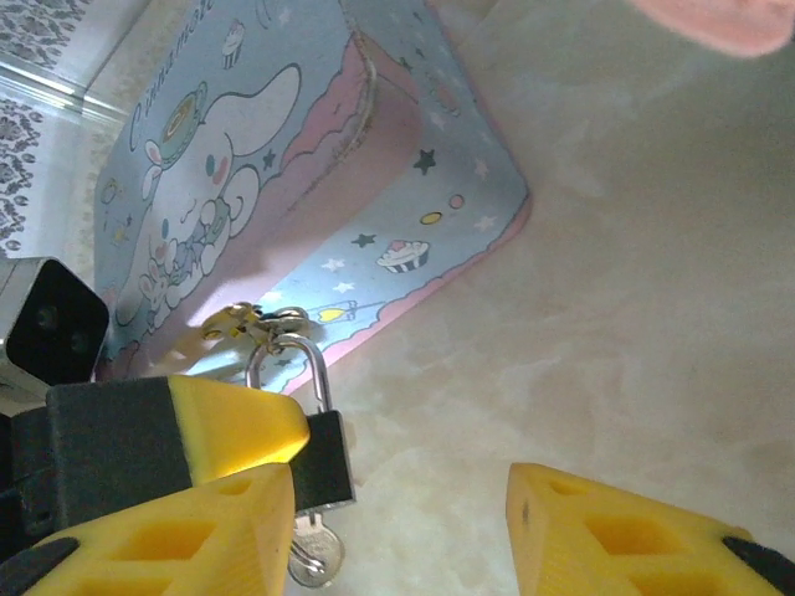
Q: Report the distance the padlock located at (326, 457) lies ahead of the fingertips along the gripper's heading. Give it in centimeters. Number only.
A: 4.1
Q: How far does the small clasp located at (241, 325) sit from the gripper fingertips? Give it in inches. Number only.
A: 3.5
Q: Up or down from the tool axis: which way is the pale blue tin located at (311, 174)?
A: up
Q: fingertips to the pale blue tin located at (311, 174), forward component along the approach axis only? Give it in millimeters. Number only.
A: 51
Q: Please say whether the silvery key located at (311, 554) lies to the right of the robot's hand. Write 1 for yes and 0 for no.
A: 0
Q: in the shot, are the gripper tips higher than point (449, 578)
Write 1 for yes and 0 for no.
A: 1
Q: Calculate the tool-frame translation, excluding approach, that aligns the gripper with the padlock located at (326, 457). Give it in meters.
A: left by 0.022 / down by 0.031
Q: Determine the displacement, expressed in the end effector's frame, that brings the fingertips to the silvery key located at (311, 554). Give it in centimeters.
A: left by 3.7 / down by 11.1 / forward by 6.9
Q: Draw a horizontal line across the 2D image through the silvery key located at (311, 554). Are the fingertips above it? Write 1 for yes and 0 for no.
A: 1
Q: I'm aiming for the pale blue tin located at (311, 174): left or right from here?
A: left
